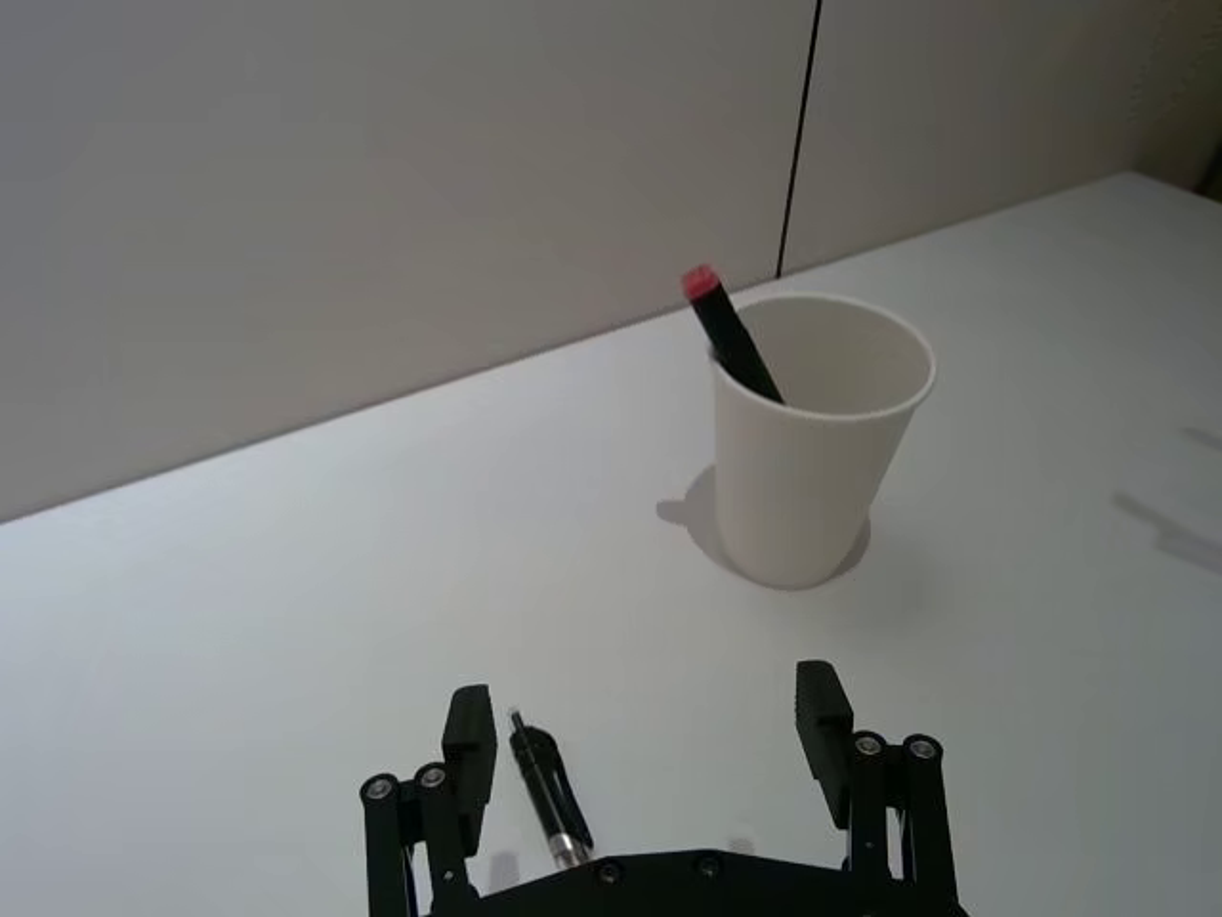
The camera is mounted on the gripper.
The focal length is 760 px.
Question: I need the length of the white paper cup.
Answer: 12.5 cm

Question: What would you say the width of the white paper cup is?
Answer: 7.2 cm

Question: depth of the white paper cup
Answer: 27.6 cm

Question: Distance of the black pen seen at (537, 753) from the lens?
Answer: 27.5 cm

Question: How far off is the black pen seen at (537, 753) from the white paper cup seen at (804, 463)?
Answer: 14.5 cm

